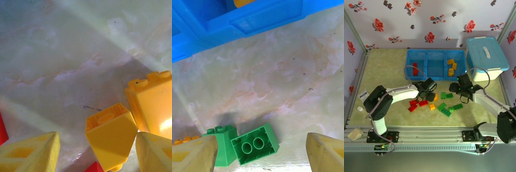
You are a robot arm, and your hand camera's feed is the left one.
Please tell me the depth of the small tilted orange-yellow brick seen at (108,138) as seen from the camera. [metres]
The depth is 0.087 m.
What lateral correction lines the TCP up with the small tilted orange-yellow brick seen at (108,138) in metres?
Roughly 0.007 m right for the small tilted orange-yellow brick seen at (108,138).
